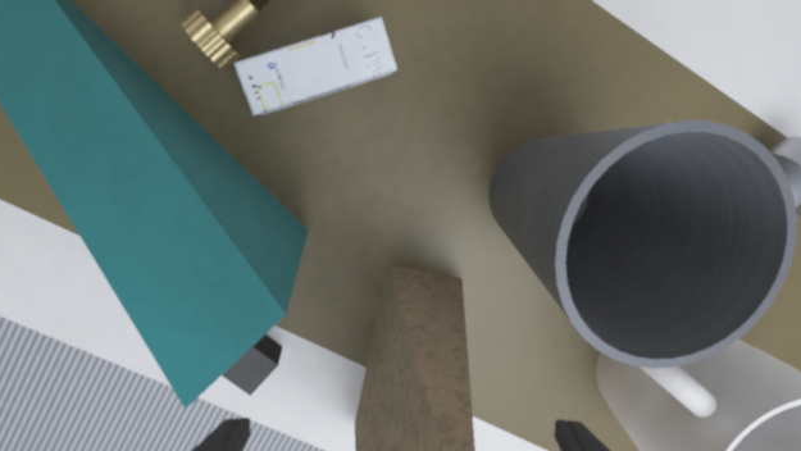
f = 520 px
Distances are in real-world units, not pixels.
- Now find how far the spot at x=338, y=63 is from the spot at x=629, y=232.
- About 14 centimeters
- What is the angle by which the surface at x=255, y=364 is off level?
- About 0 deg
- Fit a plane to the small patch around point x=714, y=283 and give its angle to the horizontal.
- About 84 deg
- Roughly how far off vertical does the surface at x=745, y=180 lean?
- About 6 deg
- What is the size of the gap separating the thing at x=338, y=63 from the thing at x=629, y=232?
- About 6 centimeters
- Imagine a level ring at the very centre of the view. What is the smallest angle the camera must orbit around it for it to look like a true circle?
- About 14 deg
